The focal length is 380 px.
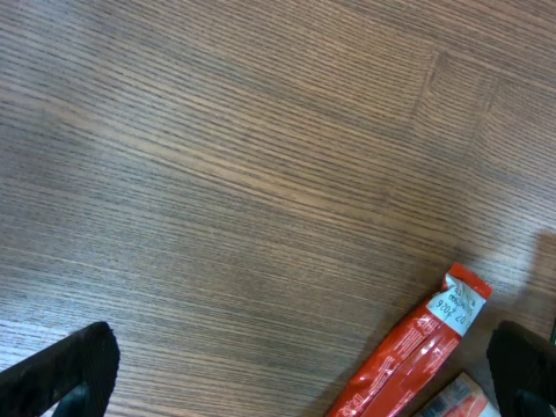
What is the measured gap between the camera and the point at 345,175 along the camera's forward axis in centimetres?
19.1

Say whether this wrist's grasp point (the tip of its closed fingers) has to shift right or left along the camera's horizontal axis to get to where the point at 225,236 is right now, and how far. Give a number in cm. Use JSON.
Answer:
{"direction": "left", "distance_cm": 3.2}

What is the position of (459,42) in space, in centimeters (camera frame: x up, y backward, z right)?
(8.6, -18.6, 9.3)

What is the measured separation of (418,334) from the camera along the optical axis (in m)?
0.191

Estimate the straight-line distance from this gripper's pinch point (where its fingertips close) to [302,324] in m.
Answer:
0.108

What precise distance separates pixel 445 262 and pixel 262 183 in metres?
0.109

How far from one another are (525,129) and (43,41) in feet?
0.792

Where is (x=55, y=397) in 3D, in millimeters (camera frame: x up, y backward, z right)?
(-37, -76, -43)

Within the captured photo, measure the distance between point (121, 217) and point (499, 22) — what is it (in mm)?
215

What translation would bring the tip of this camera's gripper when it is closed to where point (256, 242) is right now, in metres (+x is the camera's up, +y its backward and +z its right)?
(0.017, -0.096, -0.017)

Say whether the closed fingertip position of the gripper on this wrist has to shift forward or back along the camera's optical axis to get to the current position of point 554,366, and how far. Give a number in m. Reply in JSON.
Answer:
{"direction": "back", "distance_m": 0.027}

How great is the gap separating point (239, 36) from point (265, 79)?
2.3 centimetres

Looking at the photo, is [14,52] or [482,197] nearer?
[14,52]

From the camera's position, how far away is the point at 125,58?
6.92 inches

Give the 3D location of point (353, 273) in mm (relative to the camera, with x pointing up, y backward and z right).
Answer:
(-35, -198, 40)

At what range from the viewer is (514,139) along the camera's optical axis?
19.6 centimetres

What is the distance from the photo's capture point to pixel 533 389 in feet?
0.245

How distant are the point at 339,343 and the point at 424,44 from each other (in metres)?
0.163

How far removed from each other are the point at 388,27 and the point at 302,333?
6.41 inches

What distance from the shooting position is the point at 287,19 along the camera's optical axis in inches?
7.04

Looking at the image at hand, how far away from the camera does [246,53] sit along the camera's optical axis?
7.06 inches

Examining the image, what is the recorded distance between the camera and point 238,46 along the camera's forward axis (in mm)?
179

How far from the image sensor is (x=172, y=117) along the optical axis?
0.180 meters
